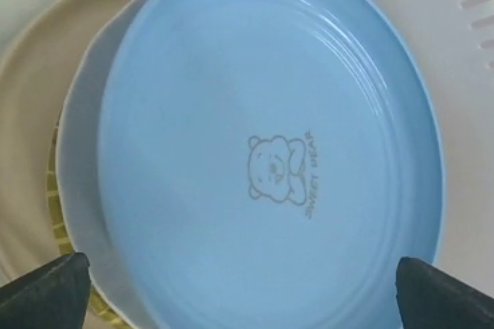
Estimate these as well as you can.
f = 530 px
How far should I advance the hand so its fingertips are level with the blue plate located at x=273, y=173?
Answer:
Still 9.1cm.
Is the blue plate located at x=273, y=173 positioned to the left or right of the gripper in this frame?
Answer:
Hmm, right.
